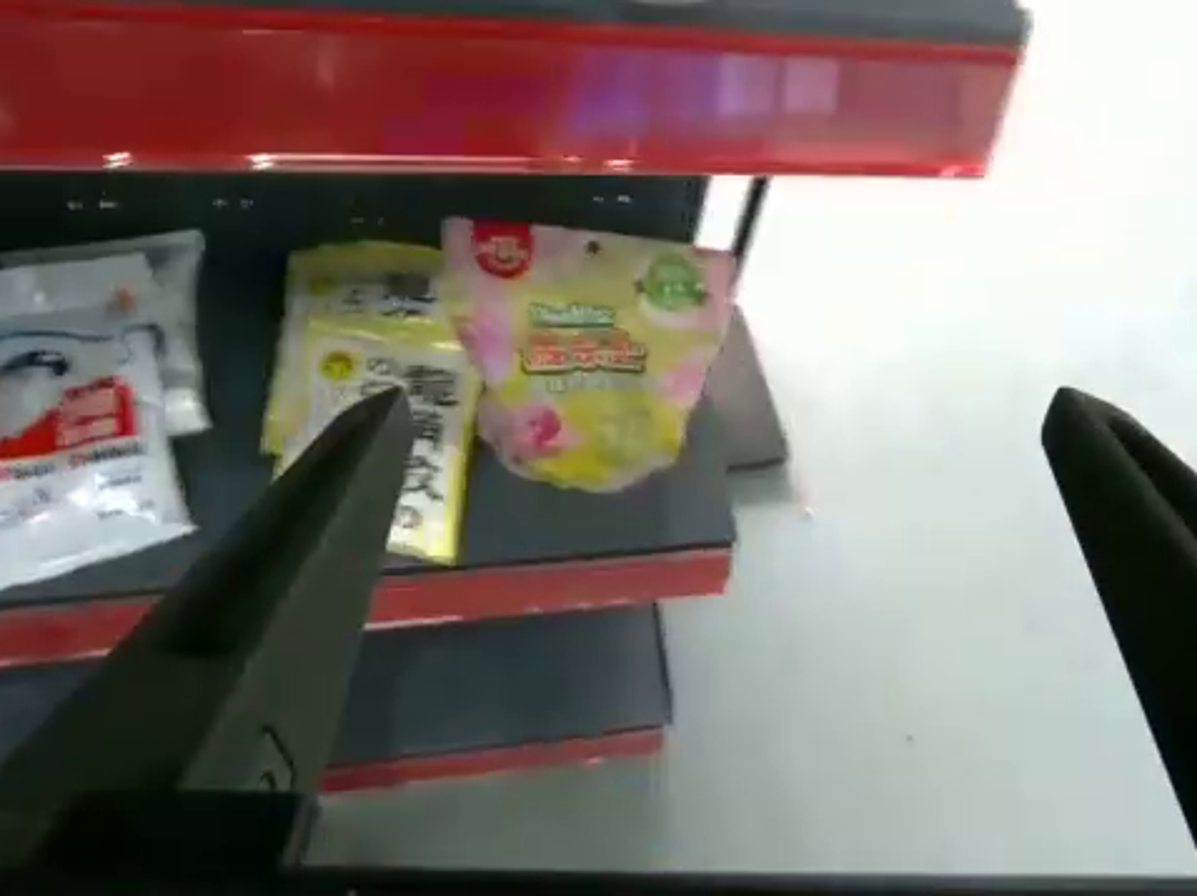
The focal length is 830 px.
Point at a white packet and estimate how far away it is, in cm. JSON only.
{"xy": [38, 331], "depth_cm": 56.3}
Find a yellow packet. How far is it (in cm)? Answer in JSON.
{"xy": [366, 354], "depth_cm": 62.7}
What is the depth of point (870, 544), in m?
1.235
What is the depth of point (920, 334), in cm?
141.6
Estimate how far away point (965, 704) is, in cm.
115.4
